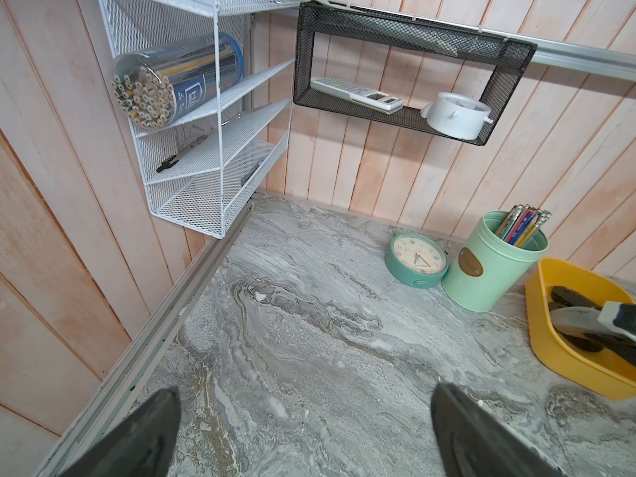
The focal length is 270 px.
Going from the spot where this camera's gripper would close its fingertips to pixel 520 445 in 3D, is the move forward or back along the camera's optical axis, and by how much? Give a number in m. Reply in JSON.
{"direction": "back", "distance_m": 0.029}

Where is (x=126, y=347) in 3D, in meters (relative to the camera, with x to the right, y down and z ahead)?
(-0.316, 0.168, 0.422)

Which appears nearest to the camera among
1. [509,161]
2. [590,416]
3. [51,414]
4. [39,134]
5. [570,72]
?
[39,134]

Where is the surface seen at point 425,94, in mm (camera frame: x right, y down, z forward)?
(212, -269, 550)

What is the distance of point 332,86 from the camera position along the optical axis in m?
0.497

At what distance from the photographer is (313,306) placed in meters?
0.483

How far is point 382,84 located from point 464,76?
149mm

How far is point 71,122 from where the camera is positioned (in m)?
0.277

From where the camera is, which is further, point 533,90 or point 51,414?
point 533,90

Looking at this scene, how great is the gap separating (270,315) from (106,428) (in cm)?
25.8

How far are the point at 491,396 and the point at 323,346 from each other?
26.3cm

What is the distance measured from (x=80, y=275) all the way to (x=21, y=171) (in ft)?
0.430

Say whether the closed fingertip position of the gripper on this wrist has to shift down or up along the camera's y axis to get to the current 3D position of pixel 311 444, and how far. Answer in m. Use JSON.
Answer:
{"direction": "down", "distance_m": 0.196}

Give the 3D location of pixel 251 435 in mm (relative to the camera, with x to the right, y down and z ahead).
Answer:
(-87, 237, 335)

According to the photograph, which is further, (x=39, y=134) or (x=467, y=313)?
(x=467, y=313)

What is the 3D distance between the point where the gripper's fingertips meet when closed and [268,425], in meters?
0.315

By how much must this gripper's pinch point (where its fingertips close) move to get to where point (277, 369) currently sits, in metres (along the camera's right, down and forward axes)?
(-0.058, 0.133, 0.302)

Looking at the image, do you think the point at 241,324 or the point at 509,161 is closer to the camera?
the point at 241,324

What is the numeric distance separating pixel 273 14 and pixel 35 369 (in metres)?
0.651

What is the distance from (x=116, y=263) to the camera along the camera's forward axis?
371mm

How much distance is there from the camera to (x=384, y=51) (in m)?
0.525

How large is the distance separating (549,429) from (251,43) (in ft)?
2.685

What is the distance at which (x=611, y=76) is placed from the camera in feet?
1.456

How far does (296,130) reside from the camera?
2.120 ft

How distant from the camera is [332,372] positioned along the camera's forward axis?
0.406 meters

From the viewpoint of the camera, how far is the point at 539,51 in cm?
45.0

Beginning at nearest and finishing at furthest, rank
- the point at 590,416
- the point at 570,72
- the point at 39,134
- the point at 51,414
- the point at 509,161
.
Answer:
the point at 39,134 < the point at 51,414 < the point at 590,416 < the point at 570,72 < the point at 509,161
